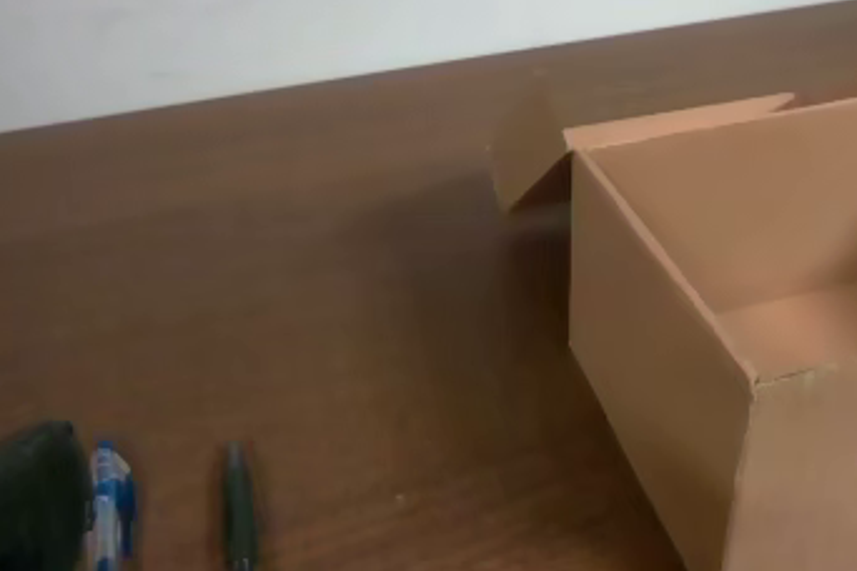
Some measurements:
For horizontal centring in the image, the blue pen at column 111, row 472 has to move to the right.
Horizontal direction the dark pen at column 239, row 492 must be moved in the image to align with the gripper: right.
